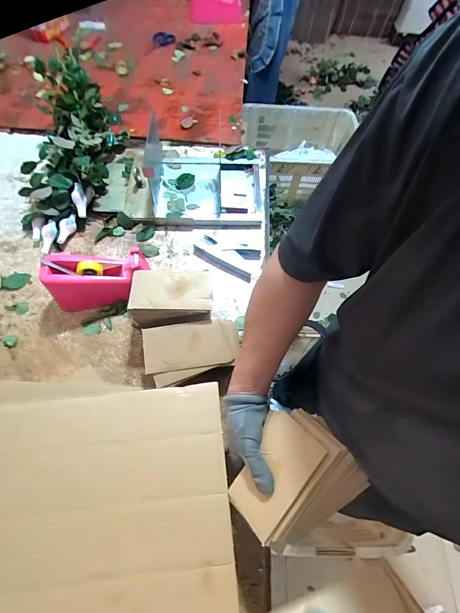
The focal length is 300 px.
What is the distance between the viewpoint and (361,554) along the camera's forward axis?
83.0cm

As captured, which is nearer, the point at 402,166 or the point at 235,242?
the point at 402,166

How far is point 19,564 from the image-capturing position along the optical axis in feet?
1.297

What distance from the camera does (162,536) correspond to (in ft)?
1.327

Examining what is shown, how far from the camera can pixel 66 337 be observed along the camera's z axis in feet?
2.019

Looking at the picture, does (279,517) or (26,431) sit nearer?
(279,517)

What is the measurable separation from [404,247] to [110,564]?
1.642 feet

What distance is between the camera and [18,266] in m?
0.691

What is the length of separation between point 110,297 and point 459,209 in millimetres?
593

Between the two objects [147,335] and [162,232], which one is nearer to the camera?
[147,335]

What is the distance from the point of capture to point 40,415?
1.558 ft

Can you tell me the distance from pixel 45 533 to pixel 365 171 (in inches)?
22.45

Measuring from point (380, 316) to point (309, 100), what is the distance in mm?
2625

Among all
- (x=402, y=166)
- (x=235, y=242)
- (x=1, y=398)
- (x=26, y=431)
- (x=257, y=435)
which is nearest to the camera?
(x=402, y=166)

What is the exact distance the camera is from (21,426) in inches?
18.36

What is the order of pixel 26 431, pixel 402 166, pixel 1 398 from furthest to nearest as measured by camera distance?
pixel 1 398 > pixel 26 431 > pixel 402 166

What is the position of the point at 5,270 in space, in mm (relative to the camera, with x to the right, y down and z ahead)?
(-509, -82, 684)

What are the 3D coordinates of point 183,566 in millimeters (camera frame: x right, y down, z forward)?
(-60, 339, 393)

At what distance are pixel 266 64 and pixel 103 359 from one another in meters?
1.796

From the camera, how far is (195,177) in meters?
0.818

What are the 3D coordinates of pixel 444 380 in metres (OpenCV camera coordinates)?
(0.139, 0.048, 0.196)

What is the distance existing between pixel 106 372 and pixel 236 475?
0.314m

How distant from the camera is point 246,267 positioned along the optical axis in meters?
0.709
